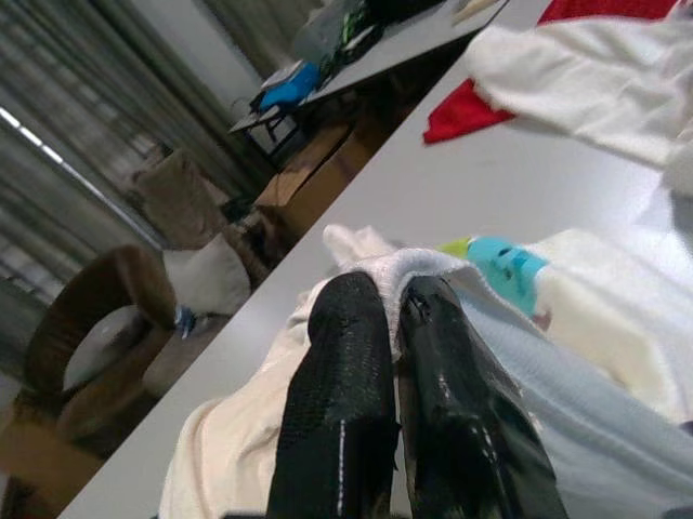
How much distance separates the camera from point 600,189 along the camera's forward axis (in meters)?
0.38

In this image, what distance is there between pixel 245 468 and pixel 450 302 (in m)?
0.23

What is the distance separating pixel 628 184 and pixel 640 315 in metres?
0.15

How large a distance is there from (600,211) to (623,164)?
0.183 feet

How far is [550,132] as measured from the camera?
1.573 feet

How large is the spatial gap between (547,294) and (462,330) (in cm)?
23.1

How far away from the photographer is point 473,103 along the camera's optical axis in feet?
1.99

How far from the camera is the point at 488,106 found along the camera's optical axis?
0.58 m

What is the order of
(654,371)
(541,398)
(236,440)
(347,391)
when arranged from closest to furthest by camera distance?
(347,391)
(541,398)
(654,371)
(236,440)

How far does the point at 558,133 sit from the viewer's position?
0.47 meters

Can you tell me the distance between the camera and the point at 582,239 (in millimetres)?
335

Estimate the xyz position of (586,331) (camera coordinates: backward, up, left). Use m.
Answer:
(-0.258, -0.042, -0.140)

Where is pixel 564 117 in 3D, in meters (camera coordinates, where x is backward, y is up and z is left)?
(-0.459, 0.150, -0.227)

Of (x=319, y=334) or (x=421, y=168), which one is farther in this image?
(x=421, y=168)

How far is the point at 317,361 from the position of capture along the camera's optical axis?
0.226ft

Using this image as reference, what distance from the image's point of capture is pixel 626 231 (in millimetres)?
334

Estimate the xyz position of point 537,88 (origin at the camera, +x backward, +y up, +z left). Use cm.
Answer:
(-50.9, 20.1, -22.0)

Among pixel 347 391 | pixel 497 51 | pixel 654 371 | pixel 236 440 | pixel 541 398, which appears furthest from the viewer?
pixel 497 51

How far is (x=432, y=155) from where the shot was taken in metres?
0.61

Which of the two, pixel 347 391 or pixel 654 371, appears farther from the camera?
pixel 654 371

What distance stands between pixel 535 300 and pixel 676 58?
265mm

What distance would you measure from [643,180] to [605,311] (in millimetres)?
166
